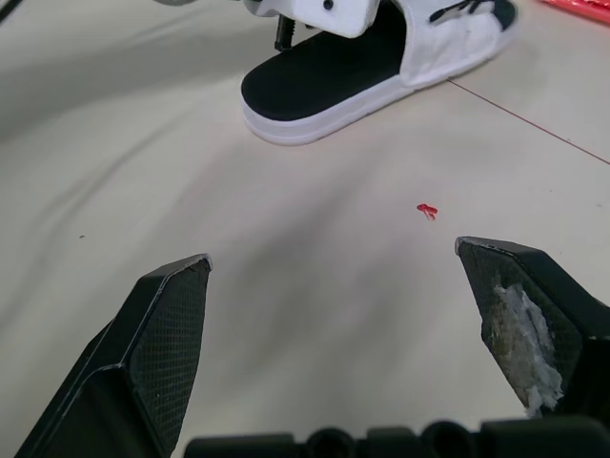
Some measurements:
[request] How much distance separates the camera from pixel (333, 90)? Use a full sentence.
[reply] The depth of pixel (333, 90) is 275 millimeters.
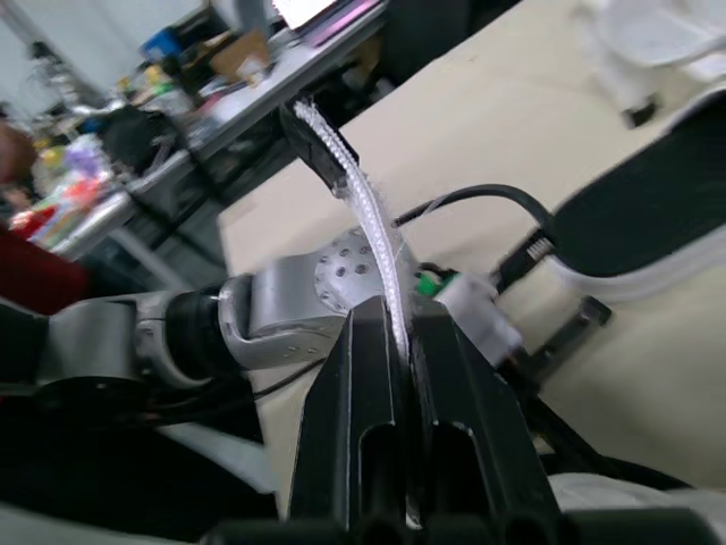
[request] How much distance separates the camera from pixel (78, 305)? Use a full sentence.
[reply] The depth of pixel (78, 305) is 288 millimeters.
